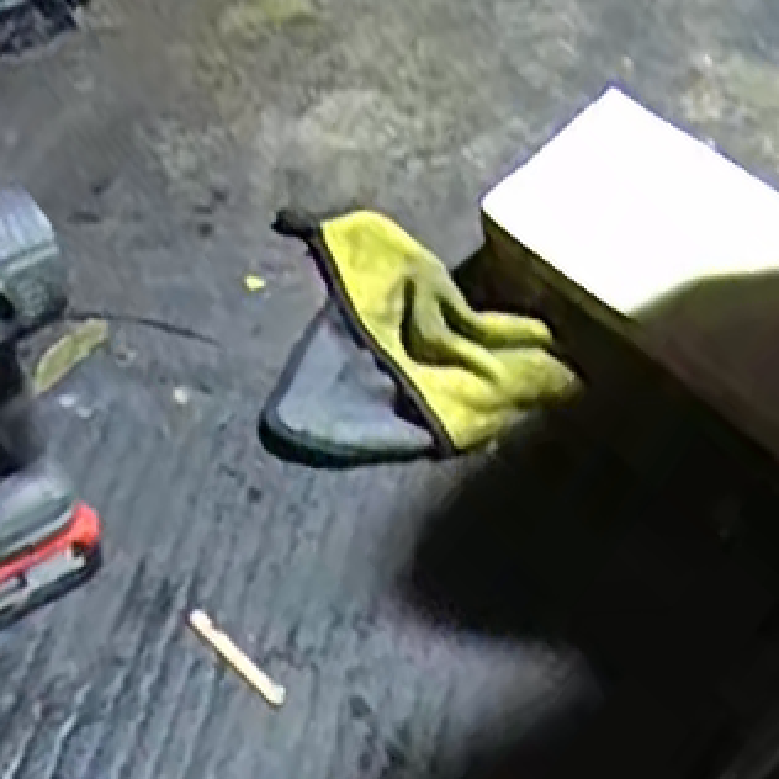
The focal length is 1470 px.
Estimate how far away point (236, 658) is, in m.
0.912
